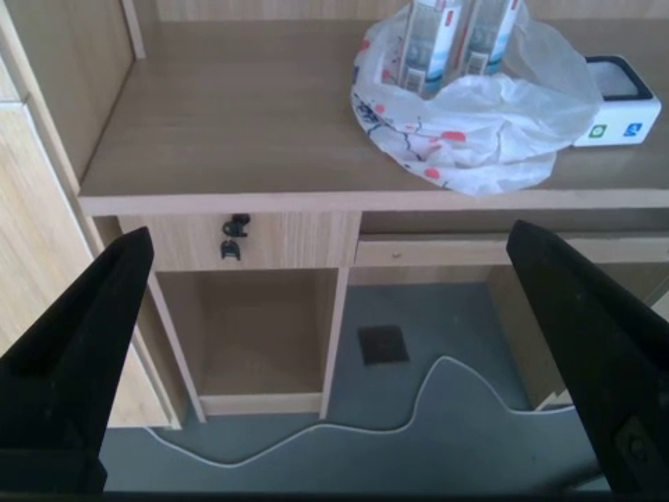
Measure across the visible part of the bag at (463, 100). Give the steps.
True size ≈ 27.2 cm
Opposite edges: (351, 100), (601, 100)
Size in the image = 601 - 351 = 250 px
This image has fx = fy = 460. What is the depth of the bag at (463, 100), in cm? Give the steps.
Distance = focal length * true size / size in the image = 460 * 27.2 / 250 = 50.0 cm
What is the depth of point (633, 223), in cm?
61.3
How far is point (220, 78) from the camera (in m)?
0.66
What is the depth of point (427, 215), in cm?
60.9
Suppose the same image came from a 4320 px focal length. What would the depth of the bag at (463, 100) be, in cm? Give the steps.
Distance = focal length * true size / size in the image = 4320 * 27.2 / 250 = 470.0 cm
